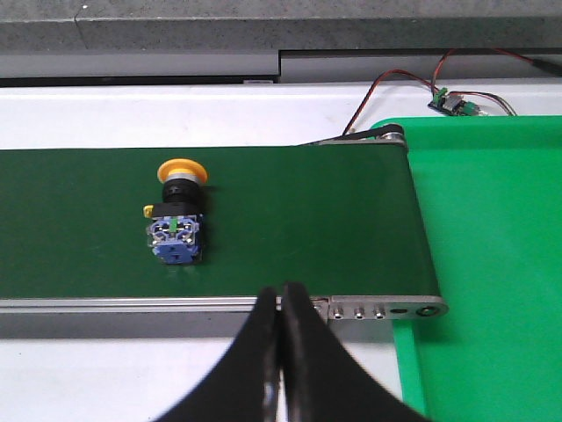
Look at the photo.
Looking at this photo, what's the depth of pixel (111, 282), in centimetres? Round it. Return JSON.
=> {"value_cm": 31}
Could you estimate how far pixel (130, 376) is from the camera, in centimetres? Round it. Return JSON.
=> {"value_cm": 33}
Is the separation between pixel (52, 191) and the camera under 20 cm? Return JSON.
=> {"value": false}
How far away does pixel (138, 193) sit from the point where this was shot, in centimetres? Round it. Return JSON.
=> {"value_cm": 36}
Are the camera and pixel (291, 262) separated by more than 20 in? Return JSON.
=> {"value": false}
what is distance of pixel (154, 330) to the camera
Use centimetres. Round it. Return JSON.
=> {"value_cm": 35}
